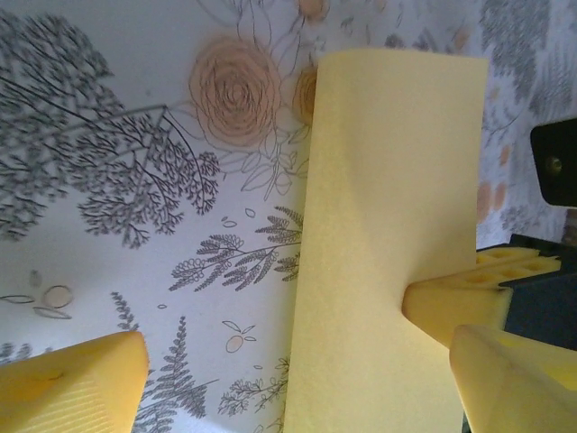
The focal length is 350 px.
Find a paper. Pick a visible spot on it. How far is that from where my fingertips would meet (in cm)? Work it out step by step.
Where the fingertips would meet: pixel (298, 345), depth ≈ 9.4 cm
Paper: pixel (391, 188), depth ≈ 14.1 cm
Ahead = object depth - fingertip depth = 14.1 - 9.4 = 4.7 cm
Right of the fingertips ≈ 3.8 cm
Down from the fingertips ≈ -4.6 cm
Distance = √(ahead² + right² + down²) = √(4.7² + 3.8² + (-4.6)²) = 7.6 cm
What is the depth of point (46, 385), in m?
0.07
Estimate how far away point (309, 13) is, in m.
0.15
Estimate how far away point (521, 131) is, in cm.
34.2
